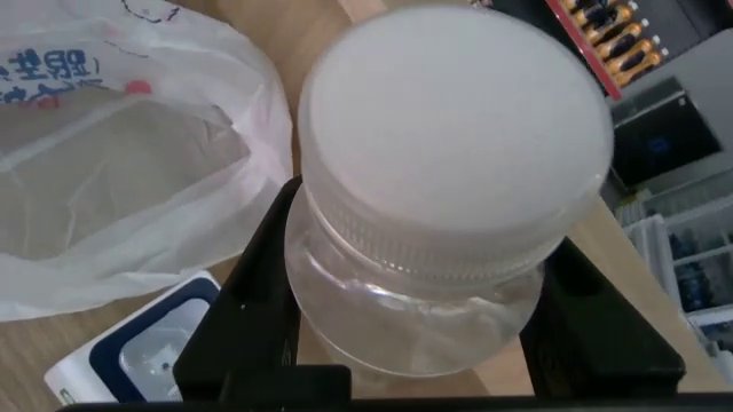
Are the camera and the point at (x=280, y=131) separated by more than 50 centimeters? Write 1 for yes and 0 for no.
0
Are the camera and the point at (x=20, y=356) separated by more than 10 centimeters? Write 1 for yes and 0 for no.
1
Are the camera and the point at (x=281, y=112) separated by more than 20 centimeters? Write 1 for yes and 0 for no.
1
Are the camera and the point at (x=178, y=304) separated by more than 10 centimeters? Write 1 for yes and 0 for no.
1
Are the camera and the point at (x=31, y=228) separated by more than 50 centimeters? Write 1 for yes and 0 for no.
0
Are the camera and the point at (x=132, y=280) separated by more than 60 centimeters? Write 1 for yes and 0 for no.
0
